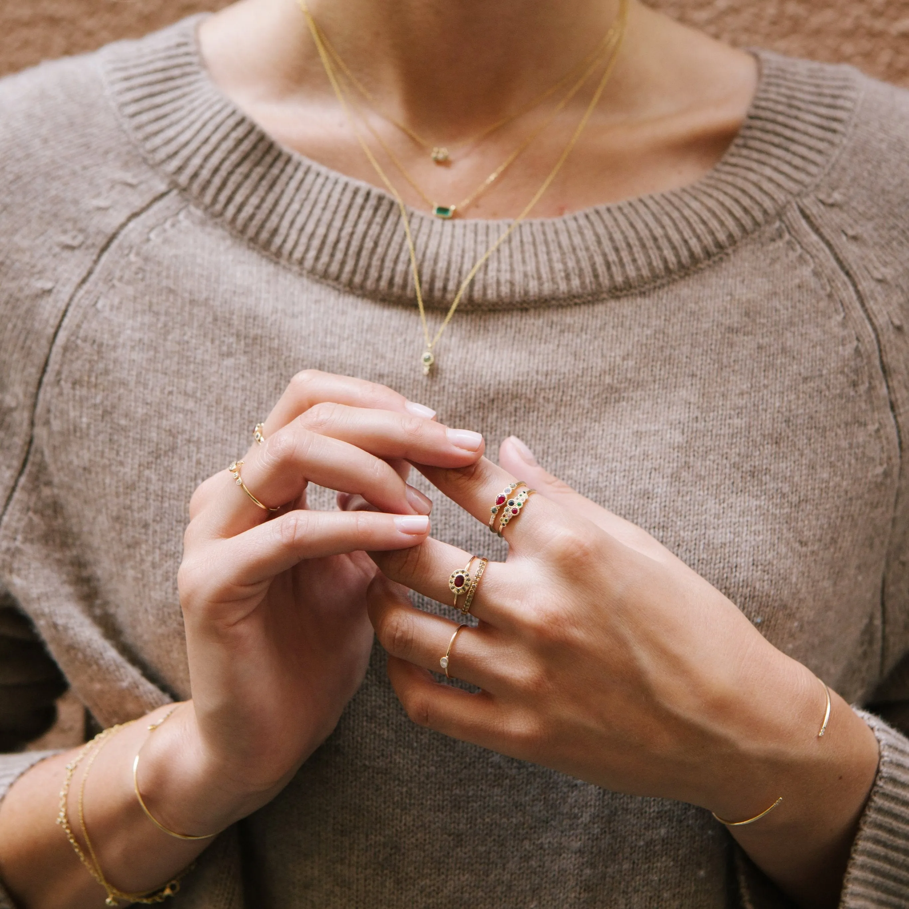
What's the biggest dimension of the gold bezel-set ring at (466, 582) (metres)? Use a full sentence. The span of the gold bezel-set ring at (466, 582) along its longest direction is 0.018 meters.
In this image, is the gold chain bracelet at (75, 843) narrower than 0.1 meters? yes
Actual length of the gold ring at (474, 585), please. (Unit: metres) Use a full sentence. Based on the photo, the length of the gold ring at (474, 585) is estimated at 0.018 meters.
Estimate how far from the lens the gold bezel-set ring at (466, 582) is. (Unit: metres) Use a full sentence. Looking through the camera, the gold bezel-set ring at (466, 582) is about 0.409 meters away.
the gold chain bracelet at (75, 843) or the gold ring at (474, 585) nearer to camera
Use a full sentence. Between the gold ring at (474, 585) and the gold chain bracelet at (75, 843), the nearer to the camera turns out to be the gold ring.
